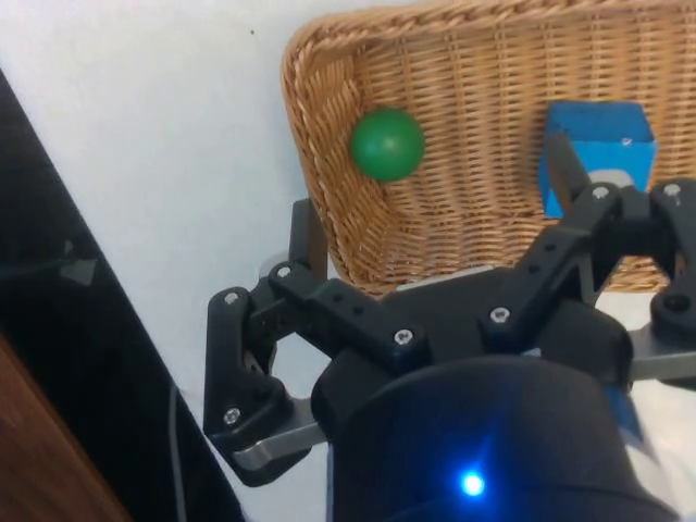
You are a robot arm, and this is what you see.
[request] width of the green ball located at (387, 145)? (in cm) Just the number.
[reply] 4.4
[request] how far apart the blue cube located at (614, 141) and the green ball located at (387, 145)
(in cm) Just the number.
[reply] 12.5
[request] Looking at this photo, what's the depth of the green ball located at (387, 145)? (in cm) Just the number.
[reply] 39.4
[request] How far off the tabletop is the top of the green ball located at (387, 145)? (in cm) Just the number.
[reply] 4.5
